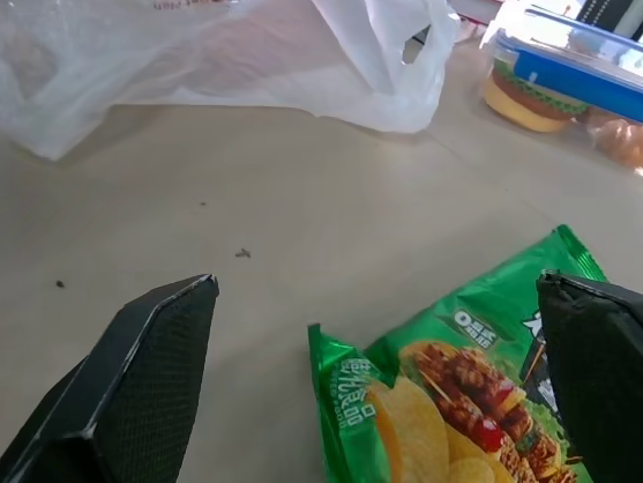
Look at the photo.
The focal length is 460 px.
The z-distance from the camera to point (587, 283) is 85mm.
The z-distance from the camera to point (315, 350) is 172mm.
The z-distance from the camera to point (191, 303) is 87mm.
The z-distance from the camera to point (439, 60) is 351mm.
The z-distance from the camera to point (447, 193) is 319mm.
The z-distance from the camera to point (547, 216) is 330mm.
From the viewpoint of this photo, point (397, 8) is 331mm away.
Between point (397, 8) and point (547, 216), the distance is 186mm.
